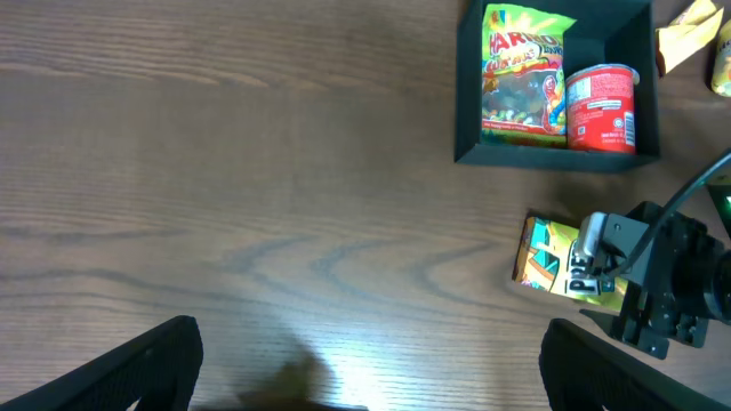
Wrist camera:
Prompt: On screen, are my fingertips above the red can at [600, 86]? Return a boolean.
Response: false

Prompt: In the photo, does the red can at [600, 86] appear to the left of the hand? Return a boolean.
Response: false

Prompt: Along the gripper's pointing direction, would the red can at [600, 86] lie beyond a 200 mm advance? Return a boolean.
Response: true

